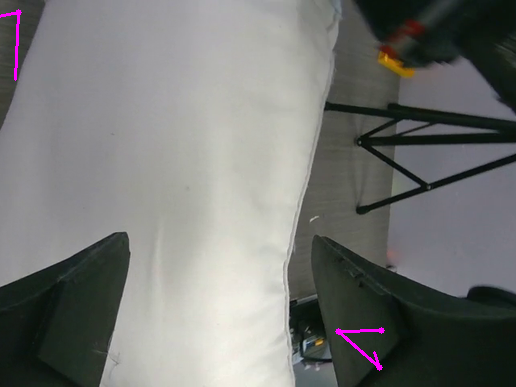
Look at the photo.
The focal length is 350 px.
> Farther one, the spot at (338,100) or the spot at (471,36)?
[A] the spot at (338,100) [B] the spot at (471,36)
[A] the spot at (338,100)
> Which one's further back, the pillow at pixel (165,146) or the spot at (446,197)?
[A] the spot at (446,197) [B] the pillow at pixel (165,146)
[A] the spot at (446,197)
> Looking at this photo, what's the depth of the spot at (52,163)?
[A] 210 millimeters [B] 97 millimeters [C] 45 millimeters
[A] 210 millimeters
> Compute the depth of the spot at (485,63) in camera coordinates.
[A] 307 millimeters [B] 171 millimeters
[B] 171 millimeters
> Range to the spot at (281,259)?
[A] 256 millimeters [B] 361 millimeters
[A] 256 millimeters
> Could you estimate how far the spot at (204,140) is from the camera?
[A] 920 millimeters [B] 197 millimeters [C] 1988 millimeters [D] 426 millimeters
[B] 197 millimeters
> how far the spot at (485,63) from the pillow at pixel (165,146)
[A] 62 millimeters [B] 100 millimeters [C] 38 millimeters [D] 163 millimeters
[D] 163 millimeters
